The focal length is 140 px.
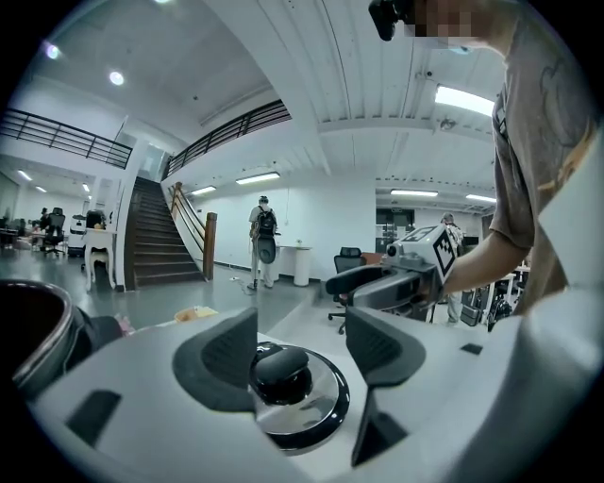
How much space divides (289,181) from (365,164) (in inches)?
71.68

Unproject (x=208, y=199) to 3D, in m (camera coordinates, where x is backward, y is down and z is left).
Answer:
(-4.296, -1.409, 3.282)

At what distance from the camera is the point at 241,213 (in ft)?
12.338

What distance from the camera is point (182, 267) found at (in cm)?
213.1

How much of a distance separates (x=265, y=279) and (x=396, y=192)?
343.3 centimetres

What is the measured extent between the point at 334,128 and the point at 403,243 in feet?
7.210

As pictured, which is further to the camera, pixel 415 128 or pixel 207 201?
pixel 207 201

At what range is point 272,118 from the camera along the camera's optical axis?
7.455 ft

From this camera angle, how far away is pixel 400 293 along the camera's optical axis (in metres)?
0.138

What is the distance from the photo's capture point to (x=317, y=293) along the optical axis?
2636mm

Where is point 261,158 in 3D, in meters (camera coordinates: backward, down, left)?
(-2.790, -1.776, 0.889)

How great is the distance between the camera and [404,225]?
4.180 metres

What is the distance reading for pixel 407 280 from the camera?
139mm

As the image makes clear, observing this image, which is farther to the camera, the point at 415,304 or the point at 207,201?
the point at 207,201

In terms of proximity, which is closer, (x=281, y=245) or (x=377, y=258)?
(x=377, y=258)

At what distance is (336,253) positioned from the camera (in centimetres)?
289.3

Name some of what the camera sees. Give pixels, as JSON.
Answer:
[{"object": "black knob", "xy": [280, 371]}]

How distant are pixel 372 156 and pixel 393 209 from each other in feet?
8.612
